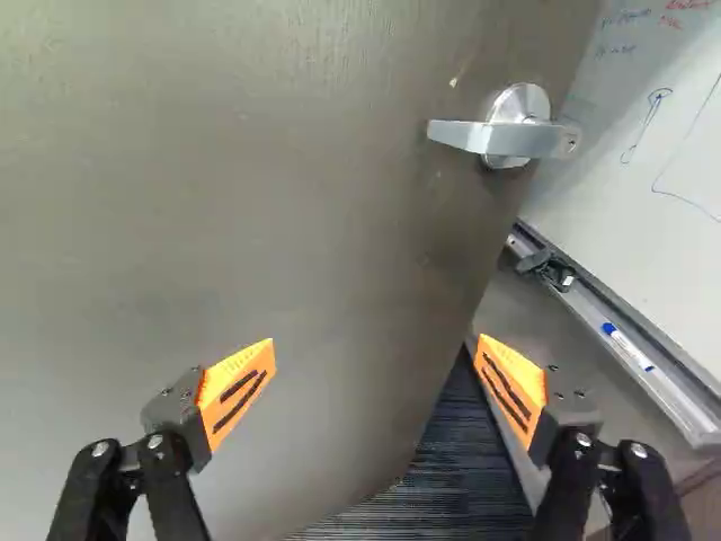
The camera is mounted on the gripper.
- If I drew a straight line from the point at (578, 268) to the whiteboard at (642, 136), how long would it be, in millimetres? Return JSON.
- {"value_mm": 321}
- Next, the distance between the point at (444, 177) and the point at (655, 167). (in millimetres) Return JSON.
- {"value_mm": 572}
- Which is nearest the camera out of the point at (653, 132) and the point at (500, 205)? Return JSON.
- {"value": "point at (500, 205)"}
